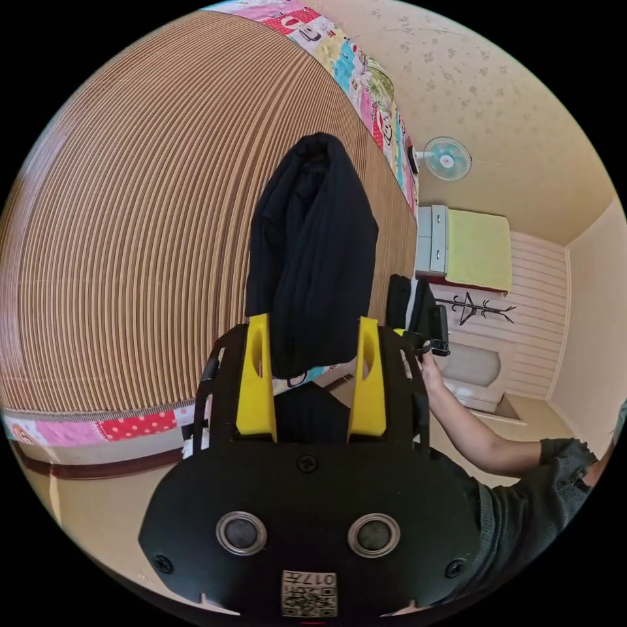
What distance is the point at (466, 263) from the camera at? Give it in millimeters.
1472mm
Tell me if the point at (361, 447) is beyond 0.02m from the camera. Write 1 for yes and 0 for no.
1
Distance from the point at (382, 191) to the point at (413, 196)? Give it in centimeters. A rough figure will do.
61cm
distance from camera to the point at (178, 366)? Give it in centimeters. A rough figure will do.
17cm
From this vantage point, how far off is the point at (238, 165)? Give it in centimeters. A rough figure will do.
17cm
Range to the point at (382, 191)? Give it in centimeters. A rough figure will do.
51cm
